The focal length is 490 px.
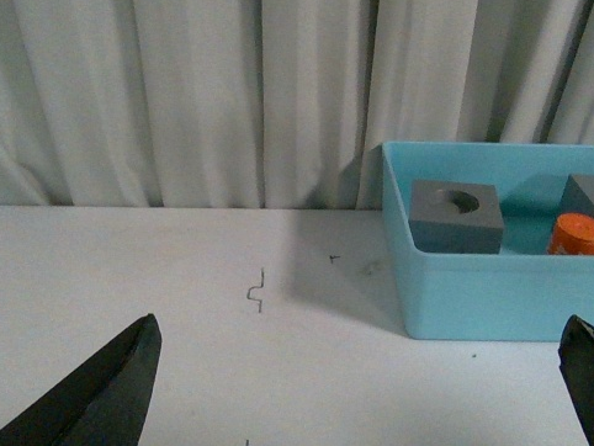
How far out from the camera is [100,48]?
1.731 feet

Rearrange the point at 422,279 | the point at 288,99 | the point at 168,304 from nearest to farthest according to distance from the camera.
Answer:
the point at 422,279
the point at 168,304
the point at 288,99

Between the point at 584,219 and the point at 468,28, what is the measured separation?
23.0 centimetres

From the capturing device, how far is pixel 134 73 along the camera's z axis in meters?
0.55

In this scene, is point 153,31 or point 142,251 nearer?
point 153,31

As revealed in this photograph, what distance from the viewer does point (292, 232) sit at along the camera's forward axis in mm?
609

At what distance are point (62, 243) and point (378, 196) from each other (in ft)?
1.28

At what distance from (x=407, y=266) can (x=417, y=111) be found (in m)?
0.22

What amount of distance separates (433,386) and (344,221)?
0.856 feet

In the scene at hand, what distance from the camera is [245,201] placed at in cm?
65.1

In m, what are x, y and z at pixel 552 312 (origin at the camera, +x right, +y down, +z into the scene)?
(0.226, 0.079, 0.429)

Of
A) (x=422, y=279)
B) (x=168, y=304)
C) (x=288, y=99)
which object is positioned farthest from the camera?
(x=288, y=99)

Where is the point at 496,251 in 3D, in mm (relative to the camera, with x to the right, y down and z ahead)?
(191, 28, 467)

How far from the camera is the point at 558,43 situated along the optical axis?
0.54 m

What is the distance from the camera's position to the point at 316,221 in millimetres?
628

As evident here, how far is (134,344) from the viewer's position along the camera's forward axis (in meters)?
0.09

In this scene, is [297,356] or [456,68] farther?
[456,68]

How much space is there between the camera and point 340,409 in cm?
39.6

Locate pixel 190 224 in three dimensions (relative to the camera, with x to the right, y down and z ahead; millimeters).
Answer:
(-134, 2, 621)

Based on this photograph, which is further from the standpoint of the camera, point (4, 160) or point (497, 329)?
point (4, 160)

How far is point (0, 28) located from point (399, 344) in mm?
527

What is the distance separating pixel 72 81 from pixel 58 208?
18.5 cm

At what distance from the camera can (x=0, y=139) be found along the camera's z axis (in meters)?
0.59
